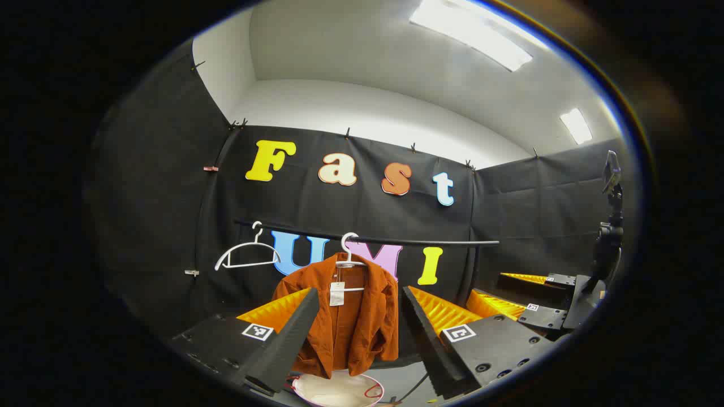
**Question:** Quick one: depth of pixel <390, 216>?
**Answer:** 110.6 cm.

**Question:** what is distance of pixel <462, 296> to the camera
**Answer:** 102.1 cm.

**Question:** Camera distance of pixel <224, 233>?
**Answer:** 88.6 cm.

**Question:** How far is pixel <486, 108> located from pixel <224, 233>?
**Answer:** 319.2 cm.

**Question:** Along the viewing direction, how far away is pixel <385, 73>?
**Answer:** 166.5 cm.

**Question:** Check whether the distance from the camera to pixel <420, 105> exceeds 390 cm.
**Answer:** No.

